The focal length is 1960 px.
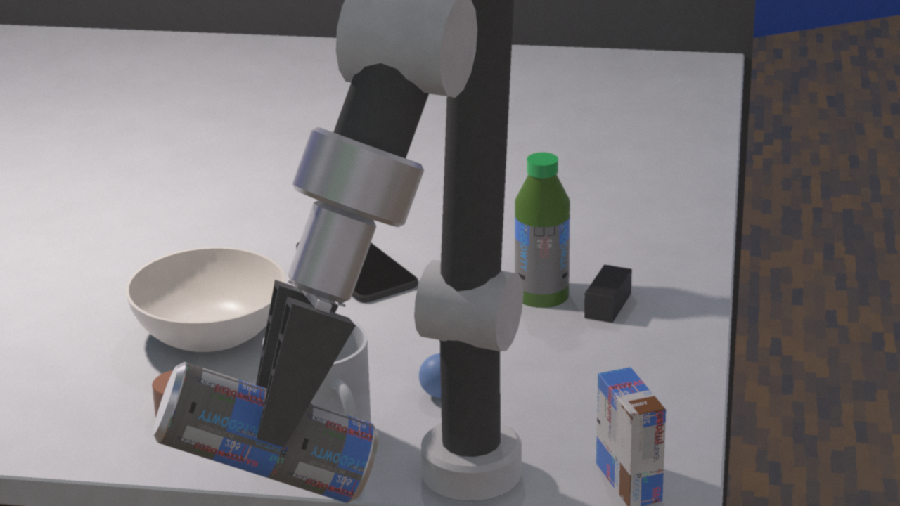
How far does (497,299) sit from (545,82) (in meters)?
0.90

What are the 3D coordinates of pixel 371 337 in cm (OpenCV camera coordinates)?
(-7.4, 8.0, 184.9)

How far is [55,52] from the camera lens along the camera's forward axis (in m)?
2.51

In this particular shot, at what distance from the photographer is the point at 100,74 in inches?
96.06

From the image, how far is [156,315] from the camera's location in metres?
1.86

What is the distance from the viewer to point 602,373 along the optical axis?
5.282 ft

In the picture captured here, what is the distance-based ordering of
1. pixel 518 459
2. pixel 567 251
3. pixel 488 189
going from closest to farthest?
pixel 488 189, pixel 518 459, pixel 567 251

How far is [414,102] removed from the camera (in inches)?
47.52

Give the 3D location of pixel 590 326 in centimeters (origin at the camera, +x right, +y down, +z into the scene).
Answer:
(13.3, 7.0, 186.0)

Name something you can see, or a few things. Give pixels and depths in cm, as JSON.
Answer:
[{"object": "bowl", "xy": [204, 296], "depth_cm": 189.8}, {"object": "can", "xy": [232, 428], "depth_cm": 120.2}]

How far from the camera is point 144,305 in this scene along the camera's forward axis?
73.09 inches

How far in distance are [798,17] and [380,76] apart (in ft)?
11.81

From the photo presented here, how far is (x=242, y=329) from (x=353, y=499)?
1.899ft

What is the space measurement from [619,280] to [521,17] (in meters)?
0.69

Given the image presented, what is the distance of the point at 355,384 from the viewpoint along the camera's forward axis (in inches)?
64.34

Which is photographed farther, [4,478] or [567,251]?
[567,251]

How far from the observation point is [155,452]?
5.512 ft

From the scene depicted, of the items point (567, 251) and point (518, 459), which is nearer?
point (518, 459)
